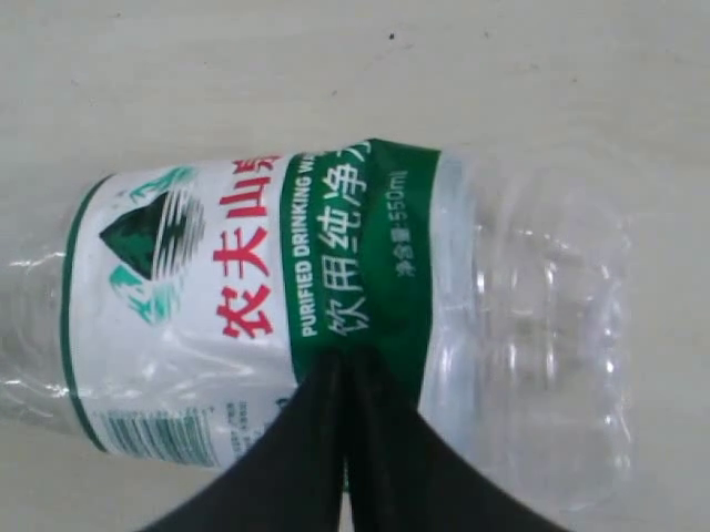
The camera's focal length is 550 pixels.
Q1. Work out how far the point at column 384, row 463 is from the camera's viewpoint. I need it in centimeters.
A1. Approximately 7 cm.

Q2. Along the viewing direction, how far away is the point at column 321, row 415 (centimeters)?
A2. Approximately 9 cm.

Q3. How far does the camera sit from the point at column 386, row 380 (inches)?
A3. Approximately 4 in.

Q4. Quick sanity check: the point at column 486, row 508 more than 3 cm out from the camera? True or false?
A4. True.

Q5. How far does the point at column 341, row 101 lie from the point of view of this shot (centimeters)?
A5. Approximately 15 cm.

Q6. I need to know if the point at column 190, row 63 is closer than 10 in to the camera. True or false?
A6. True.

